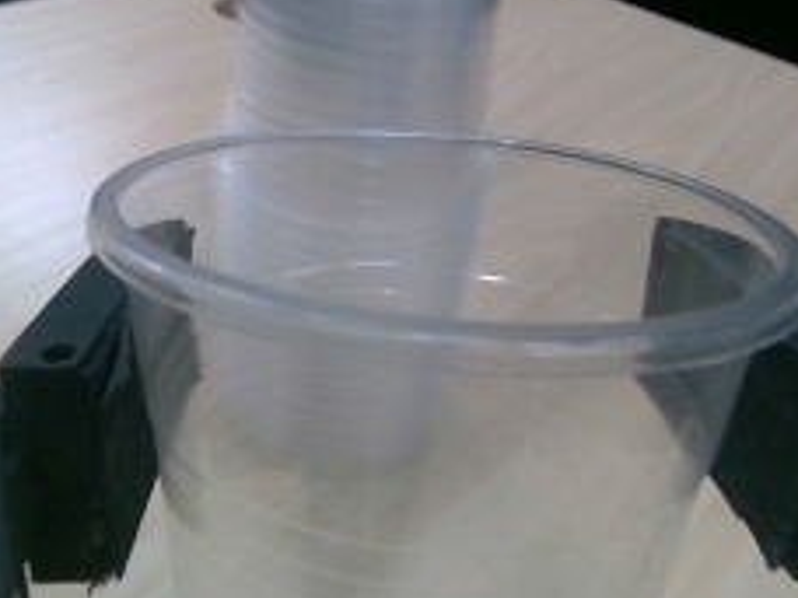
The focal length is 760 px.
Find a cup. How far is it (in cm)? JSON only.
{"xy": [442, 361], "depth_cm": 5.7}
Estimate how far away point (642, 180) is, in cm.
10.1
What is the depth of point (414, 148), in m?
0.129
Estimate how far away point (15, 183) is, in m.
0.321
